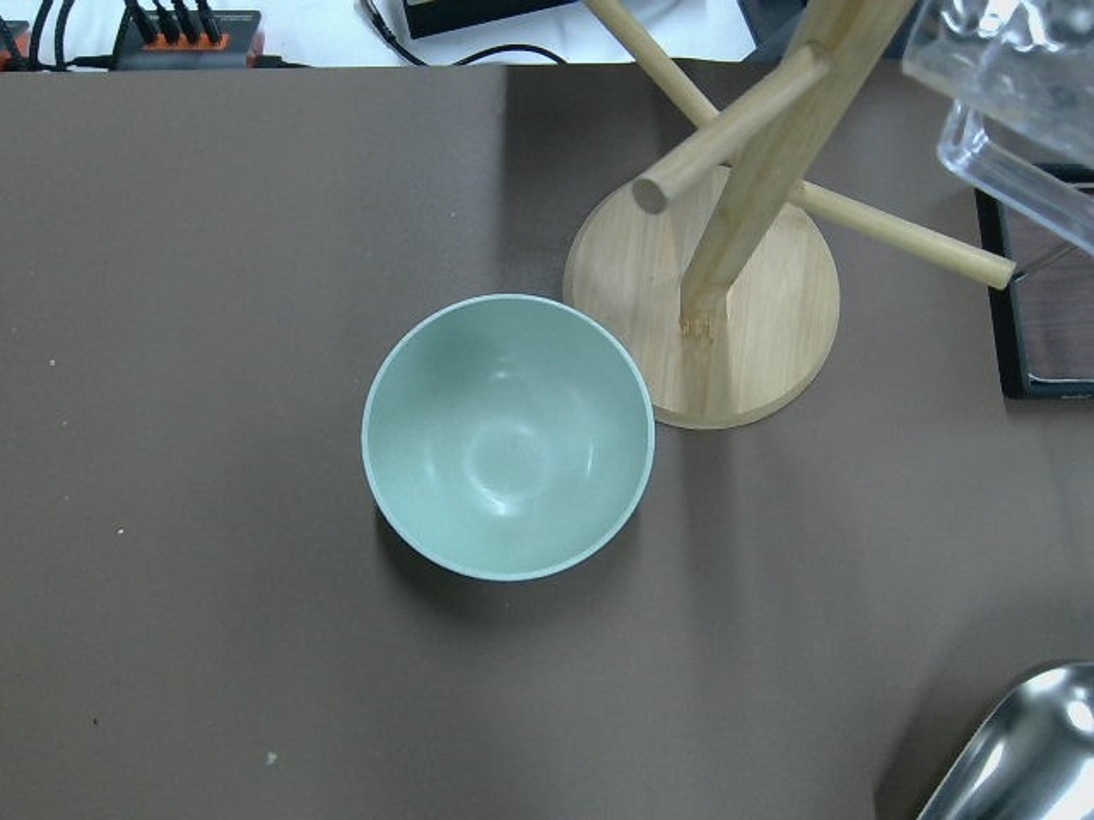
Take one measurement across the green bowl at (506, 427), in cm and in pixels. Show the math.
Physical span ≈ 13.3 cm
Opposite edges: (363, 437), (653, 437)
Span in pixels = 653 - 363 = 290 px
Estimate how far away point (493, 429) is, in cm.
41.1
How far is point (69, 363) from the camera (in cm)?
42.6
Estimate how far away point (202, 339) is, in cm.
43.0
